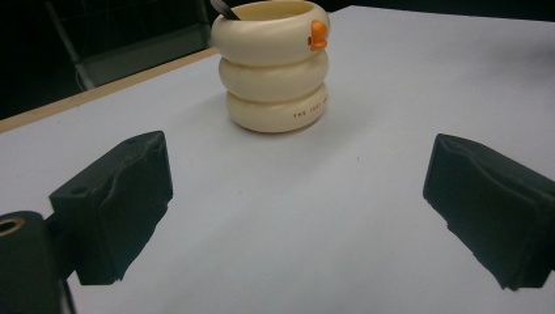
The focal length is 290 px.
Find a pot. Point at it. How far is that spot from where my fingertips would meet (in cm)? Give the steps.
Where the fingertips would meet: pixel (303, 162), depth ≈ 11.2 cm
Pot: pixel (274, 63), depth ≈ 22.5 cm
Ahead = object depth − fingertip depth = 22.5 − 11.2 = 11.3 cm
Right of the fingertips ≈ -1.3 cm
Down from the fingertips ≈ -7.6 cm
Distance = √(ahead² + right² + down²) = √(11.3² + (-1.3)² + (-7.6)²) = 13.7 cm
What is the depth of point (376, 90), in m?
0.33
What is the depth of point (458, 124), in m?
0.26
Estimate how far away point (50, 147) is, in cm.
28.8
